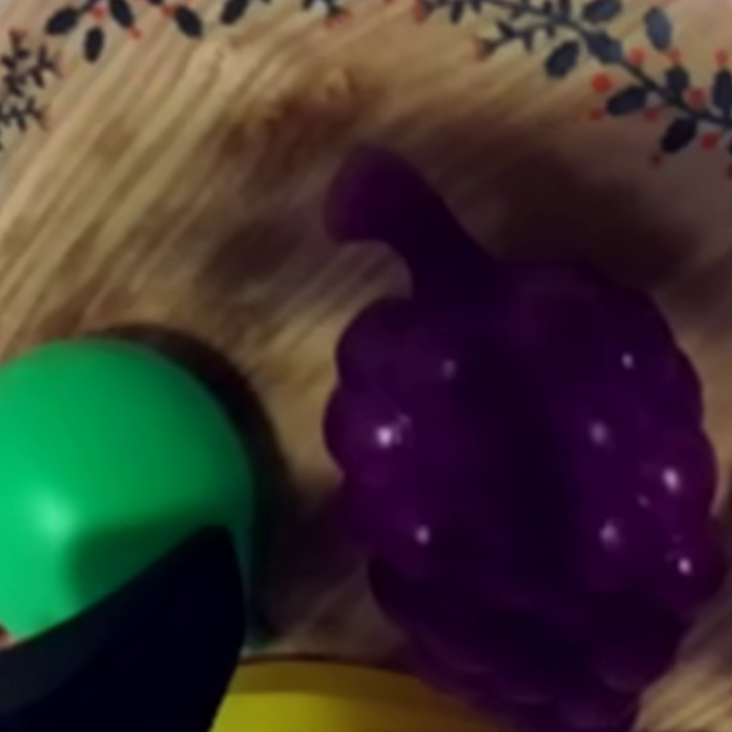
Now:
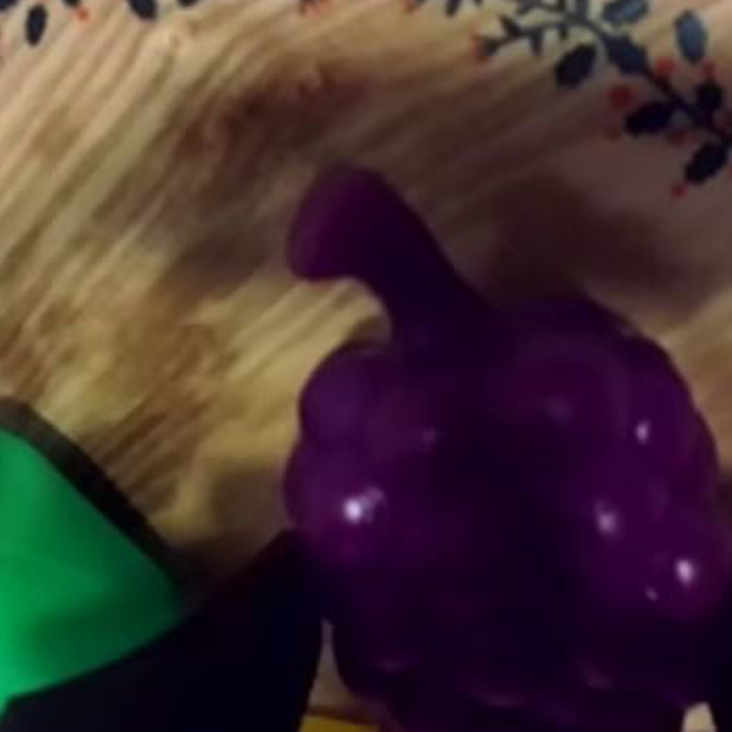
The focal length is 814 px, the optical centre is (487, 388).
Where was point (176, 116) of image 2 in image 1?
[221, 119]
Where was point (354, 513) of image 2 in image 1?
[384, 438]
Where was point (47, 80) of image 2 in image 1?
[105, 92]
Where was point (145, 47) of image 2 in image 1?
[193, 60]
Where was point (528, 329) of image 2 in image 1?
[527, 270]
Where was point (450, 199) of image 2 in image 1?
[461, 179]
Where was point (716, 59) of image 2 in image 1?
[681, 46]
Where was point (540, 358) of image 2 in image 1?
[538, 291]
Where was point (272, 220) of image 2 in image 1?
[308, 206]
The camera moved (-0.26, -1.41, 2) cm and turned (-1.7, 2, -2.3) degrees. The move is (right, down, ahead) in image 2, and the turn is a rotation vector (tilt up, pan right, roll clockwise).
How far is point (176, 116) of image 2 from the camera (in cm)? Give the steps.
Match in image 1: (221, 119)
Lens distortion: too large to triangulate
Depth: about 13.3 cm
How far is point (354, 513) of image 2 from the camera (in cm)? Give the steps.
Match in image 1: (384, 438)
Lens distortion: small
Without the rotation = (384, 438) rotated by (1.7, -2, 2.3) degrees = (354, 409)
Parallax in y = 409 - 513 = -104 px
Pixels from centre = 409 - 388 = 21 px
Depth = (focal length * move down - pixels from centre * move ahead) / parallax = (814 * (-1.41) - 21 * 2) / (-104) = (-1147.74 - 42) / (-104) = -1189.74 / (-104) = 11.4 cm
